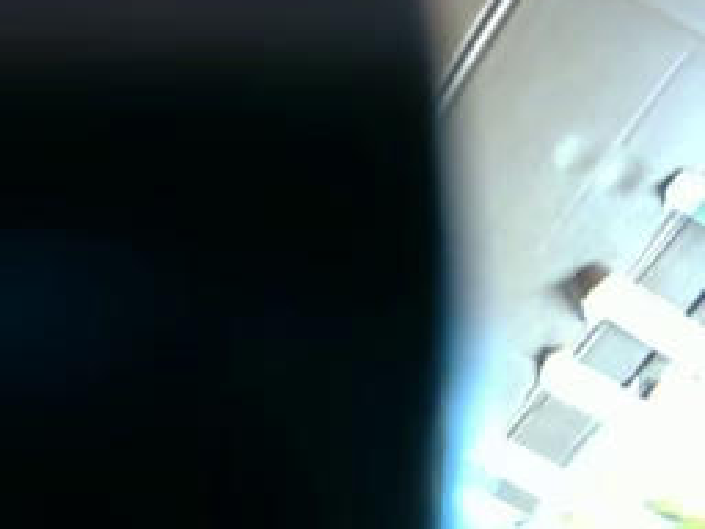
How far does the spot at pixel (676, 243) lie from the point of view of this shot? Use cm. No need to be exact. Use a full sentence. The camera is separated from the spot at pixel (676, 243) by 109 cm.
Range to the spot at pixel (692, 323)? Use cm. No need to be exact. Use a full sentence. From the lens, the spot at pixel (692, 323) is about 115 cm away.
The spot at pixel (486, 276) and the spot at pixel (535, 202): distance? Use cm. No need to be exact. Use a full sentence. Measured in 3D, the distance from the spot at pixel (486, 276) to the spot at pixel (535, 202) is 10 cm.
What distance separates the spot at pixel (574, 417) from the camera? Use cm. No need to be exact. Use a full sentence. By my estimate, the spot at pixel (574, 417) is 120 cm from the camera.
Estimate the distance that separates the spot at pixel (574, 417) and the spot at pixel (692, 323). Use cm. No need to be exact. Use a full sentence. The real-world distance between the spot at pixel (574, 417) and the spot at pixel (692, 323) is approximately 18 cm.
Compute the depth of the spot at pixel (574, 323) in camera coordinates. Use cm. No need to be exact. Use a full sentence. The spot at pixel (574, 323) is at a depth of 113 cm.
